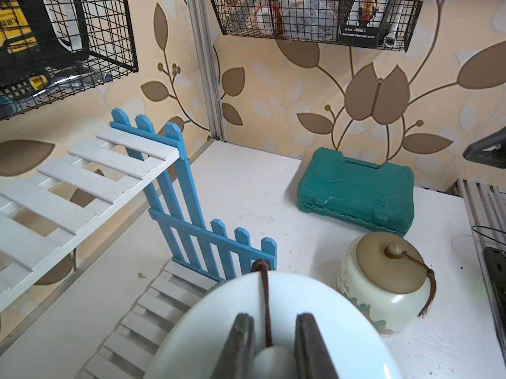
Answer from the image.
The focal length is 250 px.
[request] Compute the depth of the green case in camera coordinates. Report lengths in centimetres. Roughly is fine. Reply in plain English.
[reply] From the lens, the green case is about 54 cm away.
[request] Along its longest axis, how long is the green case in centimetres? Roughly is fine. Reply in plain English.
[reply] The longest measurement of the green case is around 24 cm.
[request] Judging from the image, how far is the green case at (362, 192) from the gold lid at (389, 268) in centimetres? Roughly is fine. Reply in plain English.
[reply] From the green case at (362, 192) to the gold lid at (389, 268) it is 21 cm.
